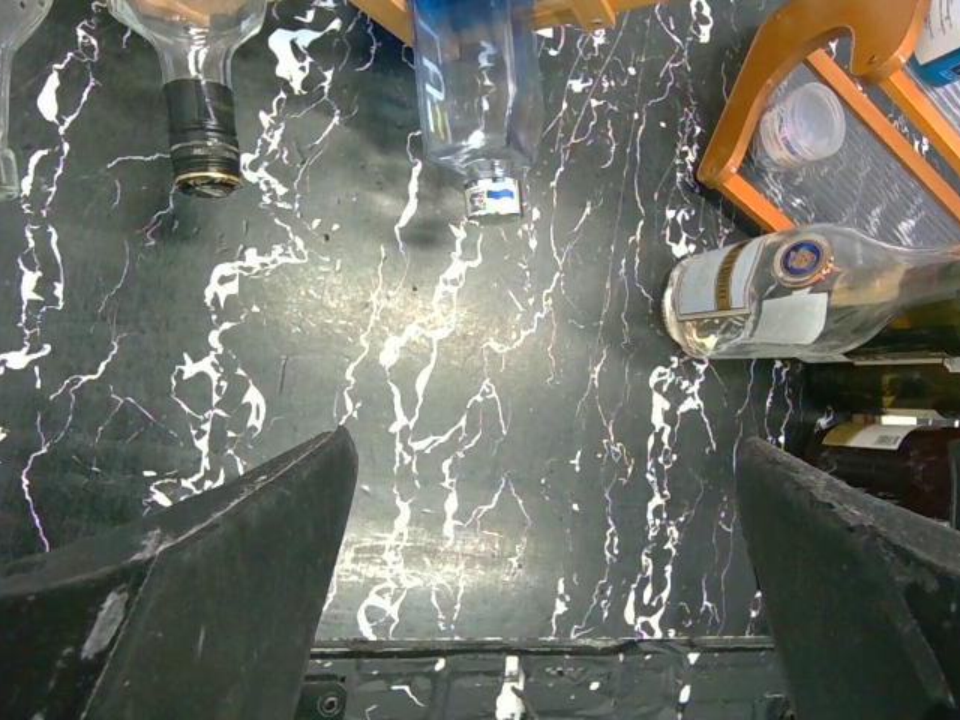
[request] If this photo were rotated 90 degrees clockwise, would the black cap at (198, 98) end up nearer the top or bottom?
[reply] top
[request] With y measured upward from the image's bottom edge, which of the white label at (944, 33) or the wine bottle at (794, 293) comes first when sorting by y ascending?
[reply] the wine bottle
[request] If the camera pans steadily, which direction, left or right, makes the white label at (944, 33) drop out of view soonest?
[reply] left
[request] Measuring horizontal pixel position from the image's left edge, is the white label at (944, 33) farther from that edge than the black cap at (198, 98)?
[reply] yes
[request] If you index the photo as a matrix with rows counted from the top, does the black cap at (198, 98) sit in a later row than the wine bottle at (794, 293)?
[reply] no
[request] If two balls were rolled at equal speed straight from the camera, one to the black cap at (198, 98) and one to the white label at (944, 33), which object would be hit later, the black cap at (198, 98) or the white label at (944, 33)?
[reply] the white label
